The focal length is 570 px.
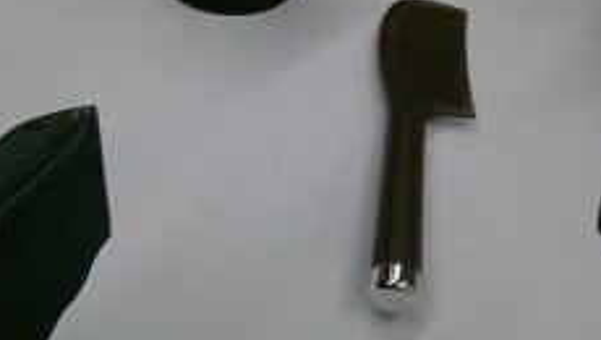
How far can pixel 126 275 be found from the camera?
0.714 feet

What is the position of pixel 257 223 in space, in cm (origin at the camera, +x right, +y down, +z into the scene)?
(-1.8, 2.2, 23.7)

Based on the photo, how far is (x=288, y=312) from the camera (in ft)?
0.702

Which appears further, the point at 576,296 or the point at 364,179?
the point at 364,179

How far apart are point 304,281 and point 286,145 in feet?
0.233

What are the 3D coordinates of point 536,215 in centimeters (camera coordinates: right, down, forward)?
(10.6, 2.0, 25.2)

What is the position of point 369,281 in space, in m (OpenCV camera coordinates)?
(0.025, 0.040, 0.208)

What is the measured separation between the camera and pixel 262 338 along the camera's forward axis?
20.6 cm

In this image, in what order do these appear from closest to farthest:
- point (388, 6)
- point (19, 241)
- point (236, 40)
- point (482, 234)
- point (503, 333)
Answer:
point (19, 241) → point (503, 333) → point (482, 234) → point (236, 40) → point (388, 6)

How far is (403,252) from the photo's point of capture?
20.9cm

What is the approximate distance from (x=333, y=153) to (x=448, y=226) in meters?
0.062

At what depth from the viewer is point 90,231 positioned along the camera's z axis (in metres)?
0.090

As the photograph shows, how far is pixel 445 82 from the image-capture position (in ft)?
0.972

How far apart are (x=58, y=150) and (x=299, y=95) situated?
0.702 ft

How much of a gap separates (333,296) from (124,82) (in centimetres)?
15.1

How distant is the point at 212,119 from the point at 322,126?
5.3cm

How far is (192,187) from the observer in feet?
0.811

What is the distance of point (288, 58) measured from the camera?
1.010 ft

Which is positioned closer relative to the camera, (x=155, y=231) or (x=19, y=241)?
(x=19, y=241)

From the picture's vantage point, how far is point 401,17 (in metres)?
0.330

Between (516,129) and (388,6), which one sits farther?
(388,6)

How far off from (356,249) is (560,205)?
0.101 metres

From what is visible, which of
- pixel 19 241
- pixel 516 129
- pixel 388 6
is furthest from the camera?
pixel 388 6
